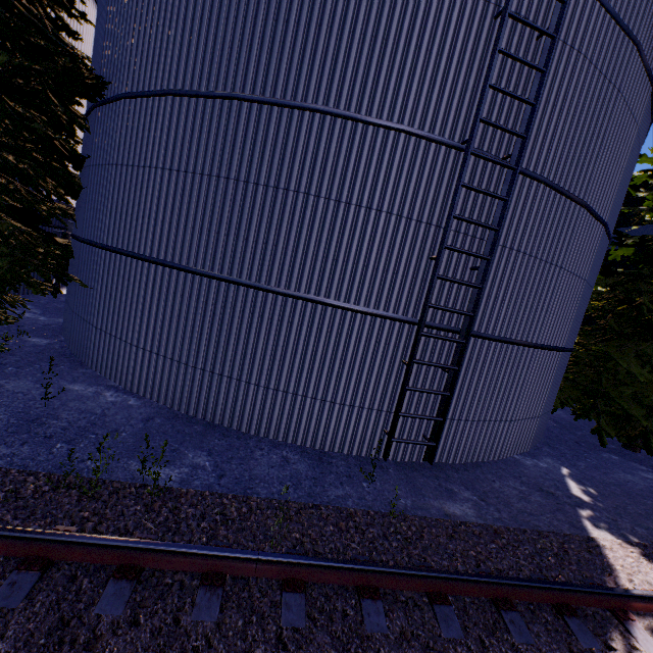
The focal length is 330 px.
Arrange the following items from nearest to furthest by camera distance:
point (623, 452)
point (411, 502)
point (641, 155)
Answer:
point (411, 502)
point (641, 155)
point (623, 452)

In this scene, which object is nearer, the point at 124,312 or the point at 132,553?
the point at 132,553

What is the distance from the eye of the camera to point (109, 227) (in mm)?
7051

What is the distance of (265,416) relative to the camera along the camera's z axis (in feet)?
20.4

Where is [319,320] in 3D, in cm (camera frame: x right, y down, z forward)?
(-12, -10, 594)

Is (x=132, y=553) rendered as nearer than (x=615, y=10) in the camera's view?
Yes

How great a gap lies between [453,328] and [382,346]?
1.45 metres

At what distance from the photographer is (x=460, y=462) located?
7.06 meters

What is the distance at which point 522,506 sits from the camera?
5.93 metres

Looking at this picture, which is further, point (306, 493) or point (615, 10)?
point (615, 10)

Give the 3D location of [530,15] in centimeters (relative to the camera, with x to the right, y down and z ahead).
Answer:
(339, -517, 543)

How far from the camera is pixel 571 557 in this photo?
4.67 meters

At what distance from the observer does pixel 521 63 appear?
5215 mm

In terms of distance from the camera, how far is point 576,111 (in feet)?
20.1

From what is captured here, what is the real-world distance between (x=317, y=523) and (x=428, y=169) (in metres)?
5.74

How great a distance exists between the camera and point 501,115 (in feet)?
18.5

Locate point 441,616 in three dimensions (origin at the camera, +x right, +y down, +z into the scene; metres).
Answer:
(1.15, 2.91, 3.28)

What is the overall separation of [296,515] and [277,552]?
0.99 m

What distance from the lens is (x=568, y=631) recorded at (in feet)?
11.4

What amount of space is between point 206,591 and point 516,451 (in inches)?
307

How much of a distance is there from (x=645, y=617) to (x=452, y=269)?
5.18 meters

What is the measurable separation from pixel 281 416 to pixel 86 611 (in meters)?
3.77

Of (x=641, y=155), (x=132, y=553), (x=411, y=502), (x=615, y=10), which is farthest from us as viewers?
(x=641, y=155)
